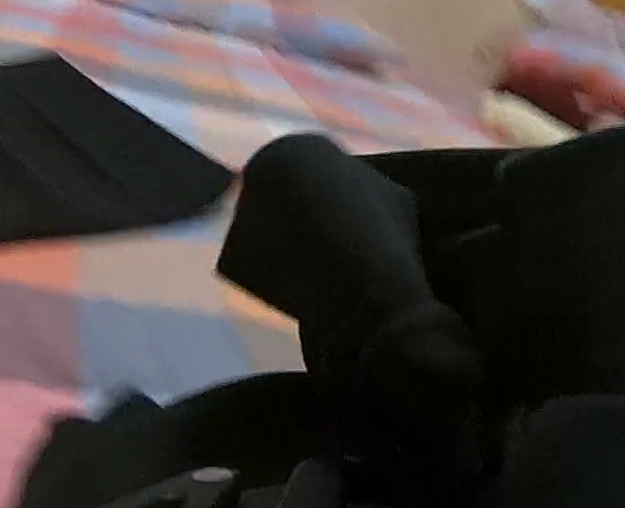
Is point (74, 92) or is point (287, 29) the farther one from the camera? point (287, 29)
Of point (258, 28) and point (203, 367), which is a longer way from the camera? point (258, 28)
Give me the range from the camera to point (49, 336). roughly 13 inches
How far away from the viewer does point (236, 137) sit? roughly 29 inches
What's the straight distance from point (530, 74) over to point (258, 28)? roughly 24 inches
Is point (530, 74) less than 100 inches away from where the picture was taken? yes
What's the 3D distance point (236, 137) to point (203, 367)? roughly 17 inches
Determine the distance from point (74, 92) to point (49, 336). roughly 12 inches
